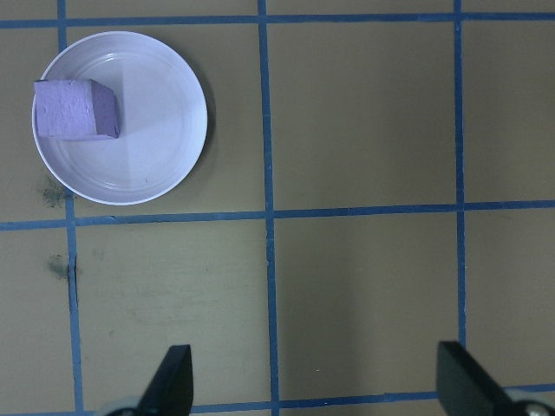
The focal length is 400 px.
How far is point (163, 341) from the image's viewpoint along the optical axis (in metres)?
0.49

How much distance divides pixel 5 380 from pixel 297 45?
54.0cm

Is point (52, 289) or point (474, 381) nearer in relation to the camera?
point (474, 381)

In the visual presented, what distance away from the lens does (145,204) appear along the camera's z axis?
485mm

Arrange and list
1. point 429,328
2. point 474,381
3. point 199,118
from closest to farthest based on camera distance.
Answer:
point 474,381
point 199,118
point 429,328

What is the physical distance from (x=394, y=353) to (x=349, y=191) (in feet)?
0.69

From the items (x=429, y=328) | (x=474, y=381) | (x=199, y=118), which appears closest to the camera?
(x=474, y=381)

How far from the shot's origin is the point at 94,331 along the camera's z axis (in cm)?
48.6

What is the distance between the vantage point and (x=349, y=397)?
1.645 ft

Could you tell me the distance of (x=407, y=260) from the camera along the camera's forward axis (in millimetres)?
501

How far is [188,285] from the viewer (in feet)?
1.61

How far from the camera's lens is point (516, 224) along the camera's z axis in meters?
0.51

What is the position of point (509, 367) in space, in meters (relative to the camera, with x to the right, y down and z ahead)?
(0.290, 0.207, 0.509)

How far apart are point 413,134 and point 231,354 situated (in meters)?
0.35

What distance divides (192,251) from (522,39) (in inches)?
19.30

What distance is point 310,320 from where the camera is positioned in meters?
0.50

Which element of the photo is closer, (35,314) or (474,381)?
(474,381)

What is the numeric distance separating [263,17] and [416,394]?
506mm

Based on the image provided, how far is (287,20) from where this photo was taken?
489 mm

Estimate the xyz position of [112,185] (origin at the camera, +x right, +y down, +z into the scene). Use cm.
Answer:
(-20.3, -2.4, 47.8)

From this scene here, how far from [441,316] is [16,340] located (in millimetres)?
524

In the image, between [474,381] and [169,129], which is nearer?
[474,381]

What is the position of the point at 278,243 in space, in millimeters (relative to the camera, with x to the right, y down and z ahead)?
(-4, 47, 494)
